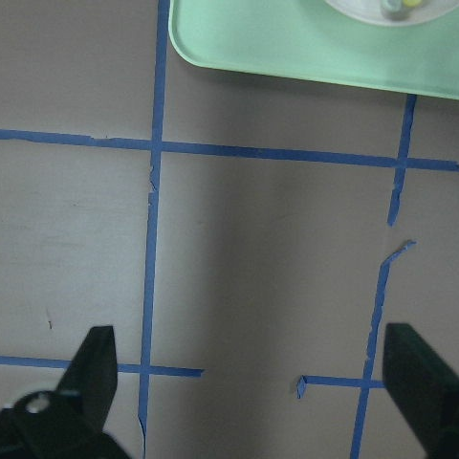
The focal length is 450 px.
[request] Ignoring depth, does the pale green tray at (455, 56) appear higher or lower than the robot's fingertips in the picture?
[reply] Higher
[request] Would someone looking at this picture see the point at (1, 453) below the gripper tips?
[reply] Yes
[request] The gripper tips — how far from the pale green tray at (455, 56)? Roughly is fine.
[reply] About 0.38 m
